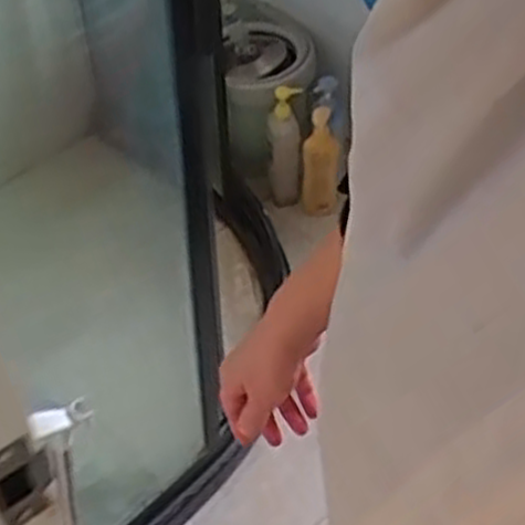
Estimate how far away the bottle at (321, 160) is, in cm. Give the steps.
Endpoints: (322, 105), (320, 215)
Actual size ≈ 20.9 cm
Size in the image = √((322 − 320)² + (215 − 105)²) = 110 px
Focal length ≈ 890 px
Distance from the camera = focal length × actual size / size in the image = 890 × 20.9 / 110 = 169.1 cm
